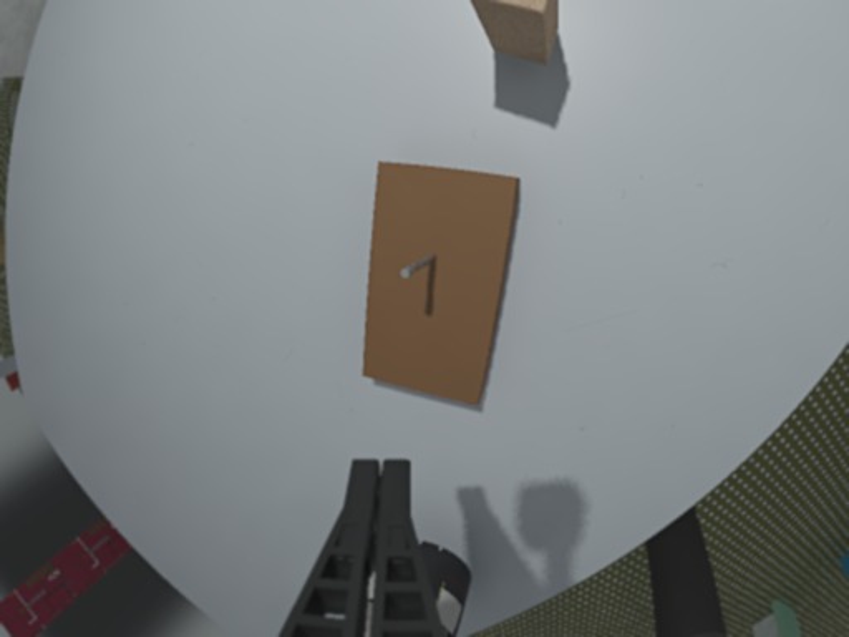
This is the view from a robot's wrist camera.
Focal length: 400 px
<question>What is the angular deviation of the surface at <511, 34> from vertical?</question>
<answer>0 deg</answer>
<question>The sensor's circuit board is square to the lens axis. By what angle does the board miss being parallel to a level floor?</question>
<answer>25 deg</answer>
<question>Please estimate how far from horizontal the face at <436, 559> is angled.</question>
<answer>88 deg</answer>
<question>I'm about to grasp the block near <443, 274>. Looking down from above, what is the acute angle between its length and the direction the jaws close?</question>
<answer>83 deg</answer>
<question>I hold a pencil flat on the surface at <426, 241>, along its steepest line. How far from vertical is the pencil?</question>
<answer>90 deg</answer>
